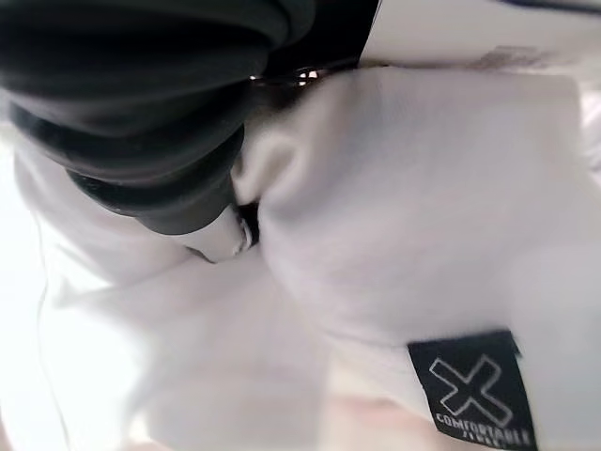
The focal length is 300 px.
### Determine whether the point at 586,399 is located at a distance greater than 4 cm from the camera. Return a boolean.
true

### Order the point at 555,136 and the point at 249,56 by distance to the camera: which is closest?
The point at 249,56 sits closer.

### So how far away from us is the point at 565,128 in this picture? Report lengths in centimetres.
9.0 cm, roughly.

